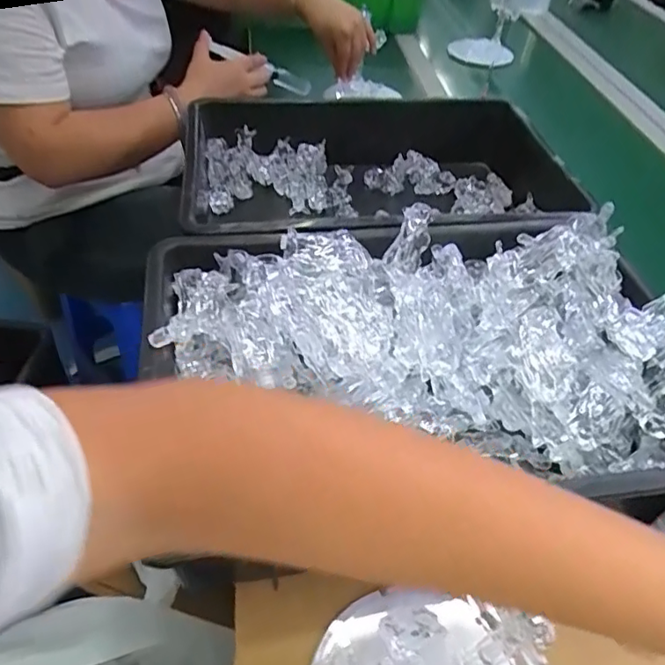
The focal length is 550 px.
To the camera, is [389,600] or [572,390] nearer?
[389,600]

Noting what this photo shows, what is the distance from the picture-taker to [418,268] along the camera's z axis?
45.5cm

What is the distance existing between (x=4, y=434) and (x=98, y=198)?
0.716m

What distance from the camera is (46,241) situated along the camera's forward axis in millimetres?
862

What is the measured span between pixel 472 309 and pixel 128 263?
71.8 cm

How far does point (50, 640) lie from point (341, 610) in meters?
0.339

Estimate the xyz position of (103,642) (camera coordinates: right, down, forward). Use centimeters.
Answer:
(-21.3, 28.9, 50.9)

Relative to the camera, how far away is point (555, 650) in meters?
0.333

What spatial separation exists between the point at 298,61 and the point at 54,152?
13.51 inches

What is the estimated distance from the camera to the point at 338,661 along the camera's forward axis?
0.327 meters

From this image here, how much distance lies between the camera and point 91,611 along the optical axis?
567mm

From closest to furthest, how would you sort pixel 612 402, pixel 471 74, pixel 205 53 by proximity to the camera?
pixel 612 402 < pixel 205 53 < pixel 471 74

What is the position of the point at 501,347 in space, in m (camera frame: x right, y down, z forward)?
(0.132, 0.012, 0.427)

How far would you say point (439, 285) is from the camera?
43.6 centimetres

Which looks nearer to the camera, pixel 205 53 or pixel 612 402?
pixel 612 402

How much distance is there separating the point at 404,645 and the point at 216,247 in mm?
315

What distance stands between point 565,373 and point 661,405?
0.224 ft

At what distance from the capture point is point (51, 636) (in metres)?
0.523

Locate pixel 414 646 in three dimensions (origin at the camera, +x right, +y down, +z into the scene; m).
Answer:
(0.049, 0.187, 0.325)

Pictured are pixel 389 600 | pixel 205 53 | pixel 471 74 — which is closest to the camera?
pixel 389 600

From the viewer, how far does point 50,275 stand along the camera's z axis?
1.007m

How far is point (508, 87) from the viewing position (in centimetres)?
113.3

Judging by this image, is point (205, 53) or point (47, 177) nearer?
point (205, 53)
